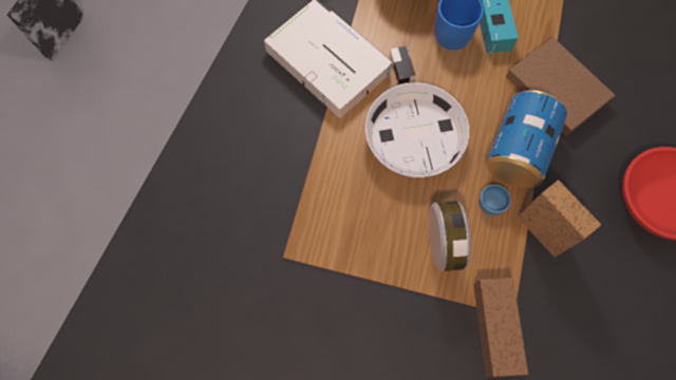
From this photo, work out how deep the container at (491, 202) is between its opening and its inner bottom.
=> 15 mm
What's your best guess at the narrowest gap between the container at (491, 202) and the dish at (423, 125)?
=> 51 mm
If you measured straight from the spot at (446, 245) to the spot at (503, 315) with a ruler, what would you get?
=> 111 mm
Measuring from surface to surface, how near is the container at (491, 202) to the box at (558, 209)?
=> 17 mm
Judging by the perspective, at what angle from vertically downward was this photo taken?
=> 19 deg
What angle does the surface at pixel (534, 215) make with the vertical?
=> 0 deg
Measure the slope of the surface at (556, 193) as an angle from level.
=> 0 deg
